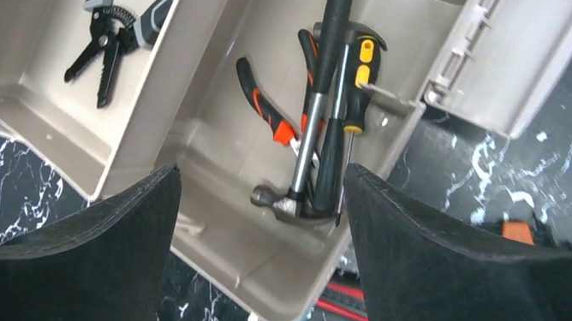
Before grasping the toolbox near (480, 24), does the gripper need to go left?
Nope
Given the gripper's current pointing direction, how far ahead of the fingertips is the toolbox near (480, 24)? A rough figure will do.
Looks like 9 centimeters.
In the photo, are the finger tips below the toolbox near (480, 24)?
Yep.
